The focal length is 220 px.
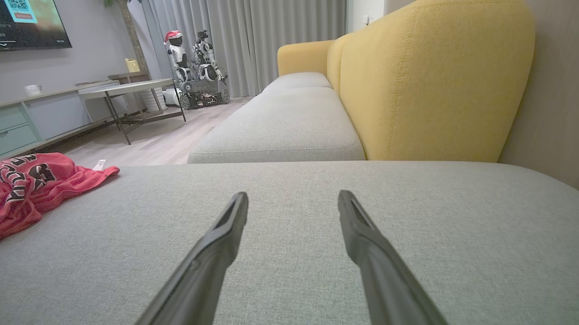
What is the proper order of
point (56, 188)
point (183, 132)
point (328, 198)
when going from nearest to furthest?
point (328, 198) < point (56, 188) < point (183, 132)

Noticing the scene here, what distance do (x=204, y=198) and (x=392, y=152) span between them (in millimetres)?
473

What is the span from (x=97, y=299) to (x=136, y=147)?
2005mm

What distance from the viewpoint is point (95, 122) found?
2.204 m

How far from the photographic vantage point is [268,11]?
317.4cm

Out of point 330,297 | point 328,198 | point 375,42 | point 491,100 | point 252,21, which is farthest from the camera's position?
point 252,21

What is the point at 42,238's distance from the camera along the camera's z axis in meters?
0.313

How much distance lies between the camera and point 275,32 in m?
3.296

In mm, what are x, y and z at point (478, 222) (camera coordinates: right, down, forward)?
(233, 52, 268)

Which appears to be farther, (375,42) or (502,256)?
(375,42)

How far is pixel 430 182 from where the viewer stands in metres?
0.358

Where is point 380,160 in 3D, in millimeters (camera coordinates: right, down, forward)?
(251, -58, 618)

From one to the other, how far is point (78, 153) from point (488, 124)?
2.713 m

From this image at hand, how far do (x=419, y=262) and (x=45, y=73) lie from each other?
3248 mm

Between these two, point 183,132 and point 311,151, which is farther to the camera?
point 183,132

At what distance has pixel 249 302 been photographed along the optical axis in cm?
20.7

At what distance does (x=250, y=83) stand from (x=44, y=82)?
97.73 inches

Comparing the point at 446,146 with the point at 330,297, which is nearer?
the point at 330,297

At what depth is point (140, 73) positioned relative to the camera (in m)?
2.741

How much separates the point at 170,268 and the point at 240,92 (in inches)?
153.73

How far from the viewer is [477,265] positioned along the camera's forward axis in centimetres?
21.8

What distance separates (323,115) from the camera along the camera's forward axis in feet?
2.768

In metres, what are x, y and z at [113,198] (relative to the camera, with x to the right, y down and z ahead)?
(-0.315, 0.032, 0.391)
